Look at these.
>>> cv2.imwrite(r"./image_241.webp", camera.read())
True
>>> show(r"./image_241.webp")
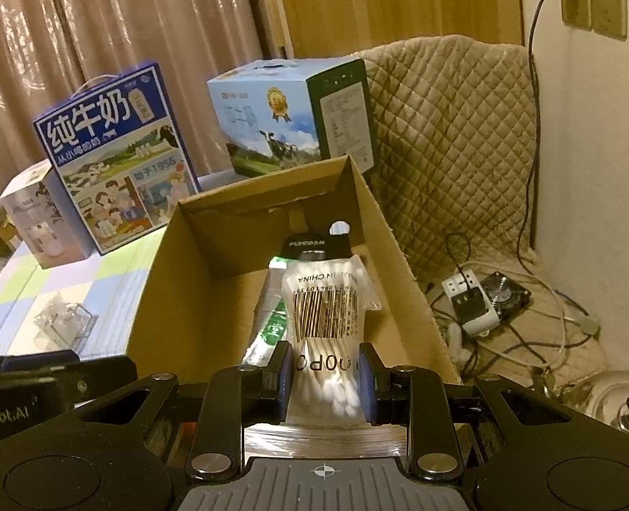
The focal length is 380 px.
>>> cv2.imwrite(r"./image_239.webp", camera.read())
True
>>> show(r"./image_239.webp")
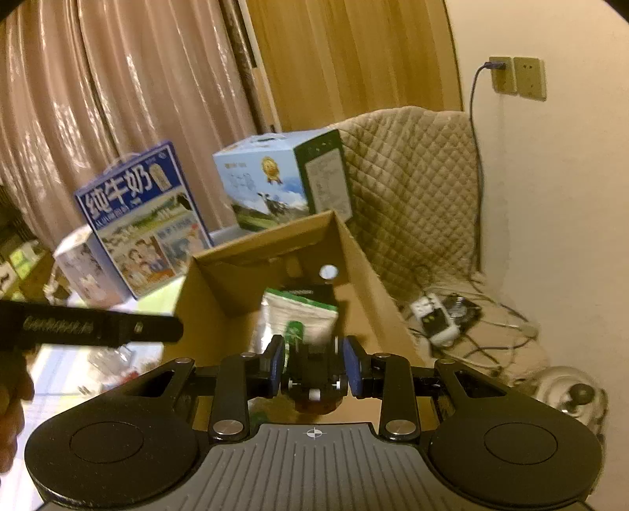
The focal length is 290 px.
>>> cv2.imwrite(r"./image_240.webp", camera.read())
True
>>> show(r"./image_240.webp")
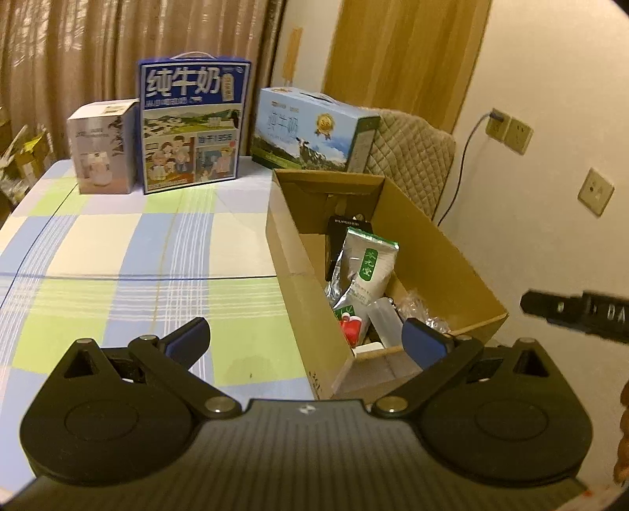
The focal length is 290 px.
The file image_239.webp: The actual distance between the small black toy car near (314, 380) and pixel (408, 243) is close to 28.0 inches.
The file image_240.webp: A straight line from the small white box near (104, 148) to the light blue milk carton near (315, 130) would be 18.1 inches long.
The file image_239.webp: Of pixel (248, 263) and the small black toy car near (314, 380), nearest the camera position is the small black toy car near (314, 380).
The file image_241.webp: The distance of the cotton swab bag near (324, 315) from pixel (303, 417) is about 1.5 inches.
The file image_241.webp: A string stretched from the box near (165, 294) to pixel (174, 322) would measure 1.1 inches.
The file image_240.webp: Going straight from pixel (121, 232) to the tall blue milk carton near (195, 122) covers 10.3 inches.
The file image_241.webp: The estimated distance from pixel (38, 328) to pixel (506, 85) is 39.3 inches.
